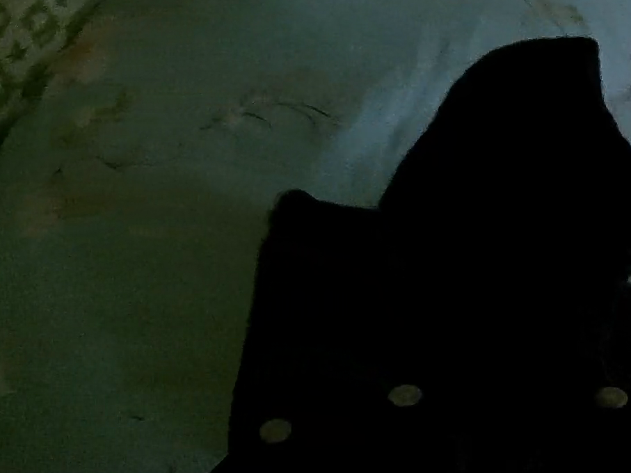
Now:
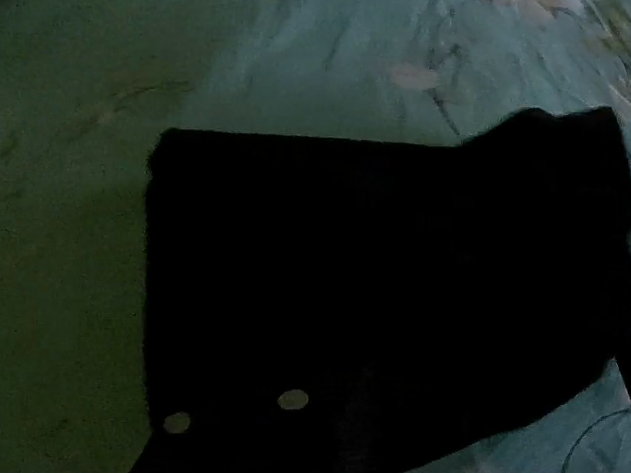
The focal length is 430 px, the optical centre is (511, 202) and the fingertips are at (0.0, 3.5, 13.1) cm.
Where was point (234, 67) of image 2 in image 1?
[381, 112]
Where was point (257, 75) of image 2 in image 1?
[404, 130]
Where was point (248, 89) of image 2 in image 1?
[394, 143]
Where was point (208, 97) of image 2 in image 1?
[350, 137]
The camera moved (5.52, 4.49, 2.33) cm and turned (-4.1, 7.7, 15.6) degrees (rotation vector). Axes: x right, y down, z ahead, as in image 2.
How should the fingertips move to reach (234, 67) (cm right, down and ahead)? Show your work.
Same point in image 1: (381, 112)
Lens distortion: too large to triangulate
Depth ≈ 25.0 cm
Right of the camera ≈ -19.9 cm
Down from the camera ≈ -9.7 cm
From the fingertips = (right, down, depth) − fingertips = (-19.9, -9.7, 25.0) − (0.0, 3.5, 13.1) = (-19.9, -13.2, 11.9) cm
Between the fingers? no
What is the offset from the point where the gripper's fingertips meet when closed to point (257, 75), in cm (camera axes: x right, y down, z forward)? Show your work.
Same point in image 1: (404, 130)
Lens distortion: too large to triangulate
Depth ≈ 25.5 cm
Right of the camera ≈ -17.9 cm
Down from the camera ≈ -9.0 cm
From the fingertips = (right, down, depth) − fingertips = (-17.9, -9.0, 25.5) − (0.0, 3.5, 13.1) = (-17.9, -12.5, 12.4) cm
Between the fingers? no
